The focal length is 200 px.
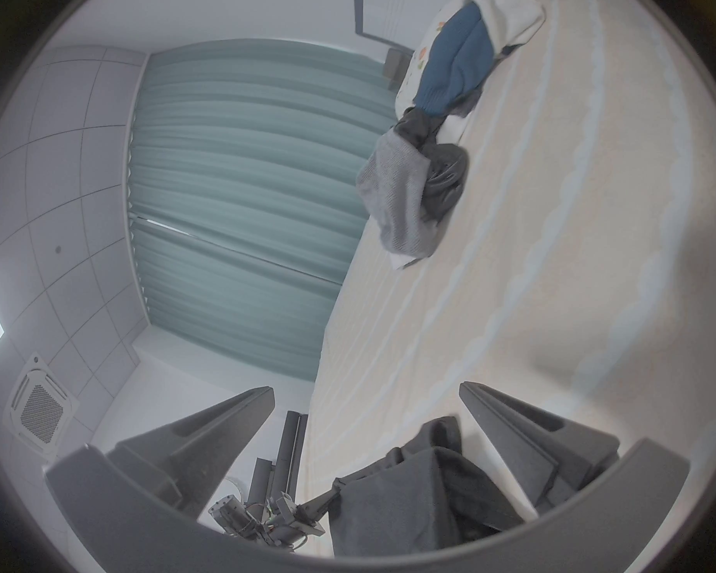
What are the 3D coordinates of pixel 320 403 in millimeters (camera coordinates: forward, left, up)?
(771, 162, -493)

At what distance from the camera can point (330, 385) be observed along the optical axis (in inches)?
26.98

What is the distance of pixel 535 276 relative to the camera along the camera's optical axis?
0.354 ft

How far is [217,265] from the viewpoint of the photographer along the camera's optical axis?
163.6 cm

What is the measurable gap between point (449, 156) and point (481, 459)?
1.106 ft

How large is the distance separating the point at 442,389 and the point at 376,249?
539 millimetres

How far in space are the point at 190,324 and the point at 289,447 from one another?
189.8 centimetres

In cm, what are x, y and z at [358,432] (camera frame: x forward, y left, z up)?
(31.2, 0.1, -26.2)

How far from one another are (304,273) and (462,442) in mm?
1650

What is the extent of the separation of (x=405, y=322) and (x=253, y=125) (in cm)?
164.2

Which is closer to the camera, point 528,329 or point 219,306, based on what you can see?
point 528,329

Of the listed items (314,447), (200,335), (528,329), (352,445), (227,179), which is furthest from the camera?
(200,335)

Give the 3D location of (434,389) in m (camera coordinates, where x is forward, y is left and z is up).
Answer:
(0.175, -0.074, -0.100)

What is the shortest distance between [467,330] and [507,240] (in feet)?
0.277

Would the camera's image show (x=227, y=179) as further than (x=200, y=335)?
No

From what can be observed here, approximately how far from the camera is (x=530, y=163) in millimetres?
123

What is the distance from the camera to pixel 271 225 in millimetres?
1466

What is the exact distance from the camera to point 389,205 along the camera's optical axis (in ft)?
0.834

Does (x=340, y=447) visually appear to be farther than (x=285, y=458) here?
No

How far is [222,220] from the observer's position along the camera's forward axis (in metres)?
1.430

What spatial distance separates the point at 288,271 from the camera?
5.444 ft

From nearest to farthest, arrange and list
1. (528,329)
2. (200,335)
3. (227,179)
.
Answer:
(528,329) → (227,179) → (200,335)

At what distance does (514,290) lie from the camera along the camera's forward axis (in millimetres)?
124
